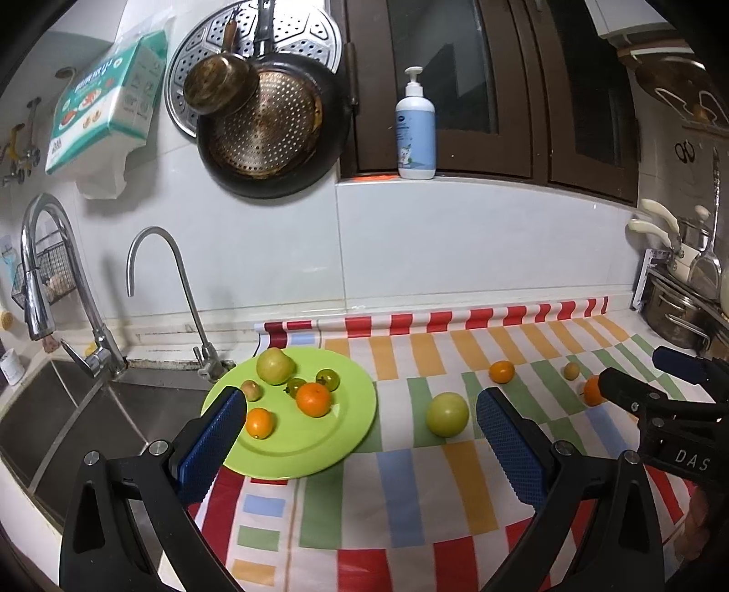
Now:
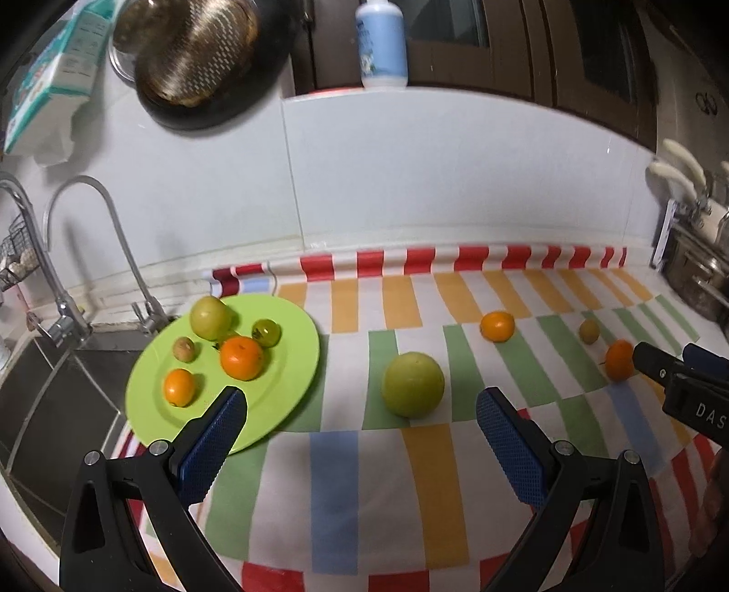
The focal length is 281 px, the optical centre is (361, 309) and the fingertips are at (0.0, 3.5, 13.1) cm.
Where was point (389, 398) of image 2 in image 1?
[432, 425]
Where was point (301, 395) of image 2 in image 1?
[369, 426]
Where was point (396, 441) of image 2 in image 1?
[439, 453]
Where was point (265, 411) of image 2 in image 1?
[339, 439]
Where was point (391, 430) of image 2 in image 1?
[434, 446]
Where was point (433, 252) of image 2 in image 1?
[450, 314]
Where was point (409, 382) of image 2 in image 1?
[447, 413]
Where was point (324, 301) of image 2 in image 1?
[366, 354]
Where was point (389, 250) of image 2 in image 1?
[416, 313]
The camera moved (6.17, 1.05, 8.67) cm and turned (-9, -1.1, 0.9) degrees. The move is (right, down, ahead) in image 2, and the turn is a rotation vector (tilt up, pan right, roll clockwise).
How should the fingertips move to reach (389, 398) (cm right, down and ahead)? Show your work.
In image 1: (432, 425)
Lens distortion: too large to triangulate
Depth ≈ 19.4 cm
Right of the camera ≈ 2.0 cm
Down from the camera ≈ 6.4 cm
From the fingertips = (right, down, depth) - fingertips = (2.0, 6.4, 19.4) - (0.0, 3.5, 13.1) = (2.0, 2.9, 6.3) cm
Would closing now pinch that exact spot? no
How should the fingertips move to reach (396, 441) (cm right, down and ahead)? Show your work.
In image 1: (439, 453)
Lens distortion: too large to triangulate
Depth ≈ 18.8 cm
Right of the camera ≈ 2.6 cm
Down from the camera ≈ 9.6 cm
From the fingertips = (right, down, depth) - fingertips = (2.6, 9.6, 18.8) - (0.0, 3.5, 13.1) = (2.6, 6.1, 5.7) cm
Would closing now pinch that exact spot? no
